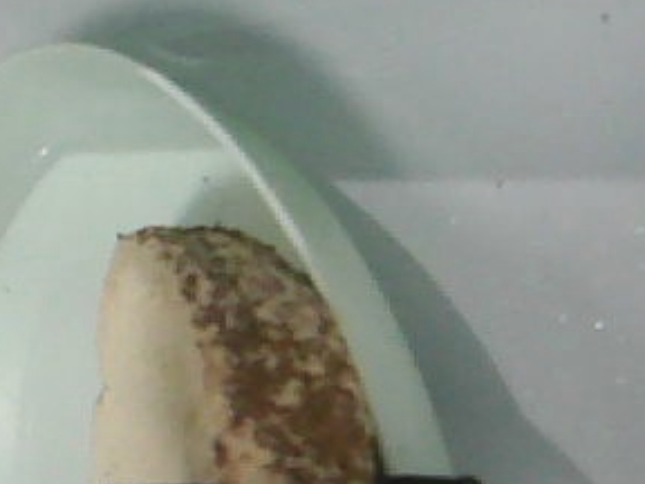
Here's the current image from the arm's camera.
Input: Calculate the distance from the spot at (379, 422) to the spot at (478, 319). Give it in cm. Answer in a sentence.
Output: As the crow flies, the spot at (379, 422) to the spot at (478, 319) is 2.8 cm.
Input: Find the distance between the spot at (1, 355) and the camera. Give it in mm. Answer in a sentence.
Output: Relative to the camera, the spot at (1, 355) sits at a depth of 253 mm.
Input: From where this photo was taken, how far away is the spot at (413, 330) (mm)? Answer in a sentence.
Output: Along the camera's viewing axis, the spot at (413, 330) is 162 mm out.
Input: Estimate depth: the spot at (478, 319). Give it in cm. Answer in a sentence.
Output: From the lens, the spot at (478, 319) is about 15.3 cm away.
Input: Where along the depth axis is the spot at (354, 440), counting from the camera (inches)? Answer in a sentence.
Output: In this image, the depth of the spot at (354, 440) is roughly 4.4 in.
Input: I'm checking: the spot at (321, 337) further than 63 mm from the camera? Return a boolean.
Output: True
